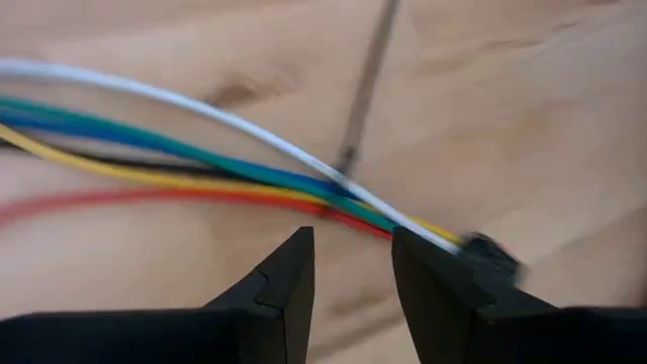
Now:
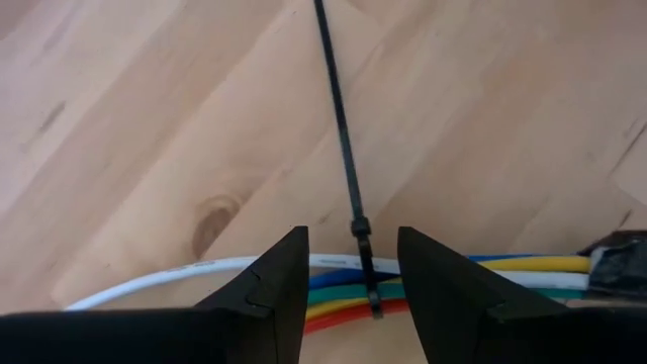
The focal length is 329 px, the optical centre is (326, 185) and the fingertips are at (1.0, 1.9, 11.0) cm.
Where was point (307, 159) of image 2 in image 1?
[330, 96]
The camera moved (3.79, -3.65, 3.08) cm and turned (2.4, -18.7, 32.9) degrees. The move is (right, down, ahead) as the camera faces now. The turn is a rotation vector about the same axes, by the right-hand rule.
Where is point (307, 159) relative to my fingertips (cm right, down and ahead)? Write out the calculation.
In image 1: (330, 96)
Lens distortion: small
Without the rotation = (330, 96) rotated by (-2.4, 18.7, -32.9) degrees = (387, 89)
Parallax in x = 387 - 307 = 80 px
Pixels from centre = 387 - 326 = 61 px
Depth = (focal length × move right - pixels from centre × move ahead) / parallax = (329 × 3.79 - 61 × 3.08) / 80 = (1246.91 - 187.88) / 80 = 1059.03 / 80 = 13.2 cm
Right of the camera = (x - centre x) × depth / focal length = (307 - 326) × 13.2 / 329 = -0.8 cm
Down from the camera = (y - centre y) × depth / focal length = (159 - 185) × 13.2 / 329 = -1.0 cm
From the fingertips = (right, down, depth) - fingertips = (-0.8, -1.0, 13.2) - (1.0, 1.9, 11.0) = (-1.8, -2.9, 2.2) cm
Is that point where the fingertips would close? no
